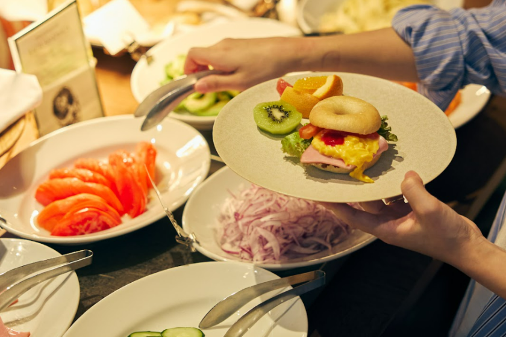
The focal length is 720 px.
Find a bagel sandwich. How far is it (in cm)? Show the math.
Pixel: (341, 136)
Edge pixels: (281, 142), (394, 135)
Size in pixels = sqrt((394 - 281)^2 + (142 - 135)^2) = 113 px
True size: about 12.5 cm
Depth = focal length * true size / size in pixels = 720 * 12.5 / 113 = 79.6 cm
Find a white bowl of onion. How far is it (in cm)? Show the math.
Pixel: (264, 226)
Edge pixels: (184, 208), (367, 244)
Size in pixels = sqrt((367 - 184)^2 + (244 - 208)^2) = 187 px
True size: about 23.8 cm
Depth = focal length * true size / size in pixels = 720 * 23.8 / 187 = 91.6 cm
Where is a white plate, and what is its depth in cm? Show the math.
Pixel: (328, 186)
Edge pixels: (216, 147), (455, 139)
Size in pixels = sqrt((455 - 216)^2 + (147 - 139)^2) = 239 px
True size: about 26.6 cm
Depth = focal length * true size / size in pixels = 720 * 26.6 / 239 = 80.1 cm
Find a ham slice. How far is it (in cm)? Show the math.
Pixel: (334, 161)
Edge pixels: (300, 160), (388, 148)
Size in pixels = sqrt((388 - 300)^2 + (160 - 148)^2) = 89 px
True size: about 9.6 cm
Depth = focal length * true size / size in pixels = 720 * 9.6 / 89 = 77.7 cm
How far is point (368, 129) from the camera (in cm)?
78.5
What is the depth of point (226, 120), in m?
0.840
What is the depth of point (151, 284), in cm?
81.5
